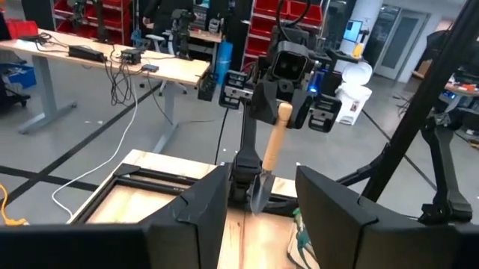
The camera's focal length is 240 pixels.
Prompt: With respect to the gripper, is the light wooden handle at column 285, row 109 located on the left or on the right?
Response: right

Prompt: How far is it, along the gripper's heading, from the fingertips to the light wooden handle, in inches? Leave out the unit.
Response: 7.6

